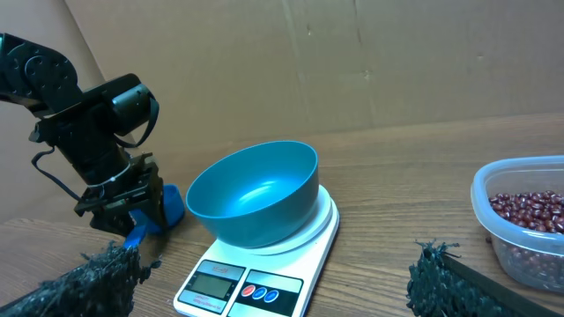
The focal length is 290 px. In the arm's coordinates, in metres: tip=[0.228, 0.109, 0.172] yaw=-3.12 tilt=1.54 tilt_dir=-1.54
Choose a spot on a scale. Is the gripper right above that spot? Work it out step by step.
Scale: pixel (256, 282)
Where the gripper would land: below the image
Error right in the image ~ -0.075 m
Error up in the image ~ 0.146 m
Image right, in the arm's axes = (cos(yaw), sin(yaw)) = (cos(-3.12), sin(-3.12)) = (-1.000, -0.022)
Image up, in the arm's axes = (-sin(yaw), cos(yaw)) = (0.022, -1.000)
Move = error right * image right + error up * image up = -0.075 * (-1.000, -0.022) + 0.146 * (0.022, -1.000) = (0.078, -0.144) m
Goal = tip + move = (0.228, 0.109) + (0.078, -0.144) = (0.306, -0.035) m
Distance to move = sqrt(0.078**2 + (-0.144)**2) = 0.164 m
Lined up (within 0.02 m)? 0.164 >= 0.02, so no
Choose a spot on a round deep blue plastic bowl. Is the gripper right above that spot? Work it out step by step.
Round deep blue plastic bowl: pixel (251, 195)
Where the gripper would land: below the image
Error right in the image ~ -0.086 m
Error up in the image ~ 0.286 m
Image right, in the arm's axes = (cos(yaw), sin(yaw)) = (cos(-3.12), sin(-3.12)) = (-1.000, -0.022)
Image up, in the arm's axes = (-sin(yaw), cos(yaw)) = (0.022, -1.000)
Move = error right * image right + error up * image up = -0.086 * (-1.000, -0.022) + 0.286 * (0.022, -1.000) = (0.092, -0.284) m
Goal = tip + move = (0.228, 0.109) + (0.092, -0.284) = (0.320, -0.175) m
Distance to move = sqrt(0.092**2 + (-0.284)**2) = 0.299 m
Lined up (within 0.02 m)? 0.299 >= 0.02, so no
